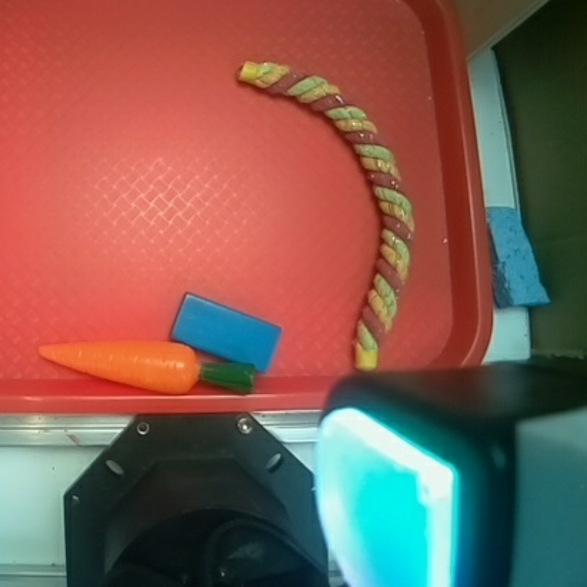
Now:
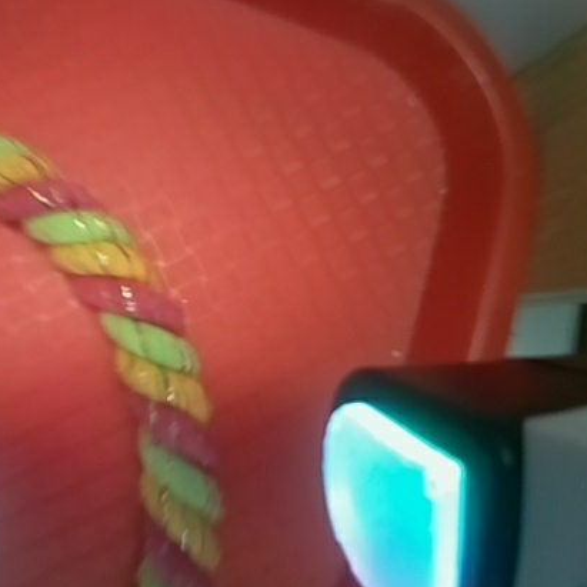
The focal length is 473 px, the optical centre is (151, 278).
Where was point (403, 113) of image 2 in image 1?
[395, 8]
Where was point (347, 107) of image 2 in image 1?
[373, 13]
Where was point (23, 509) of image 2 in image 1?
[322, 193]
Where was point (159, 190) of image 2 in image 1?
[319, 69]
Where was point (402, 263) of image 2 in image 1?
[417, 65]
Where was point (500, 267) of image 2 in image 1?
[455, 52]
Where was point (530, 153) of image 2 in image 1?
[451, 5]
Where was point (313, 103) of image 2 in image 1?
[360, 16]
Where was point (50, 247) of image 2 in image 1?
[295, 100]
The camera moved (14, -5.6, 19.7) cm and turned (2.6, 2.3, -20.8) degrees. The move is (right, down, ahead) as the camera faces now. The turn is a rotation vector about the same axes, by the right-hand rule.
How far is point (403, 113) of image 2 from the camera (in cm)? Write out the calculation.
In image 1: (395, 8)
Lens distortion: too large to triangulate
Depth ~ 13.8 cm
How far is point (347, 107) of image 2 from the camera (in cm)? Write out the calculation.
In image 1: (373, 13)
Lens distortion: too large to triangulate
Depth ~ 13.6 cm
